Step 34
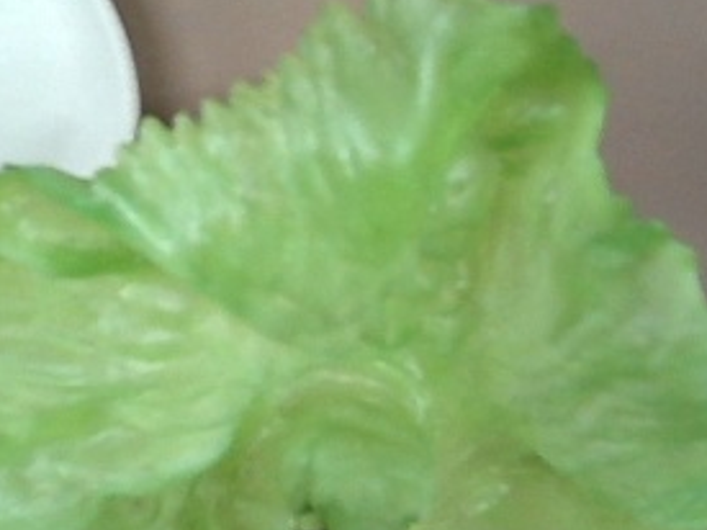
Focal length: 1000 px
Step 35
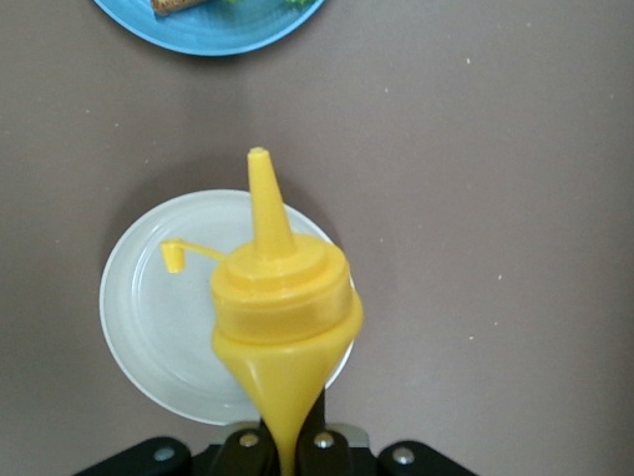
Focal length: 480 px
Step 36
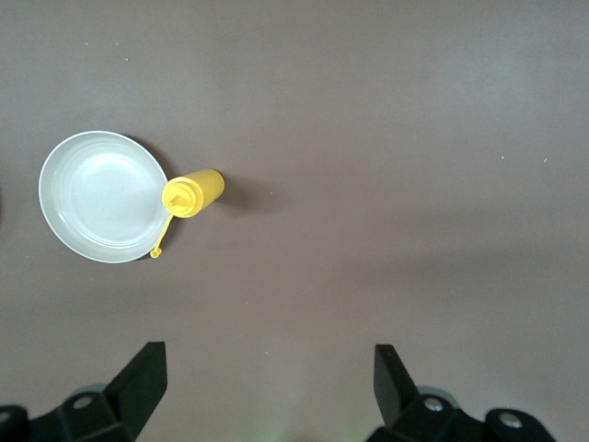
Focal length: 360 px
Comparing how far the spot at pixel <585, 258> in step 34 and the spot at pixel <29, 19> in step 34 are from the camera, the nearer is the spot at pixel <585, 258> in step 34.
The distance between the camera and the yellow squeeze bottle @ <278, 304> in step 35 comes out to 12.0 cm.
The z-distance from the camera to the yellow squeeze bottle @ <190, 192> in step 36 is 39.2 cm.
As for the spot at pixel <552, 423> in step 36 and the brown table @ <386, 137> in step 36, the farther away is the spot at pixel <552, 423> in step 36.
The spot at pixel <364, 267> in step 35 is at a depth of 39.0 cm.
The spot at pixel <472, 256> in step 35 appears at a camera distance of 38.9 cm.
